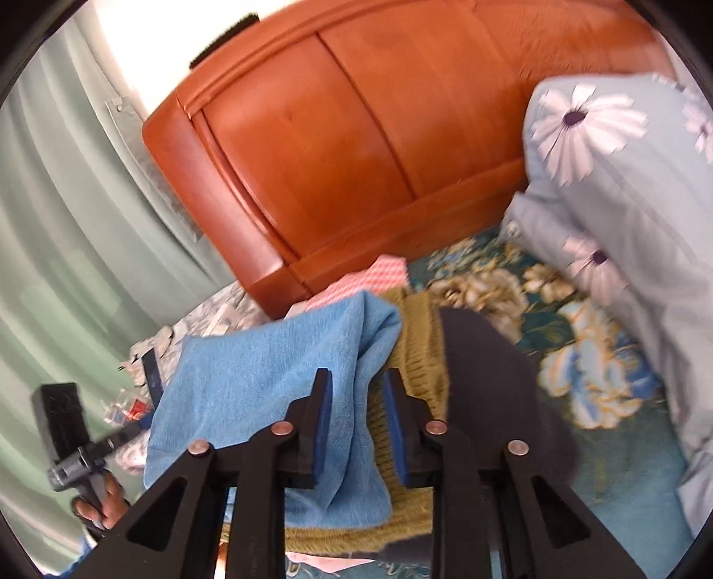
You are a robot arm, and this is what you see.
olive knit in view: yes
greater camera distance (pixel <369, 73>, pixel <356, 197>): pixel <356, 197>
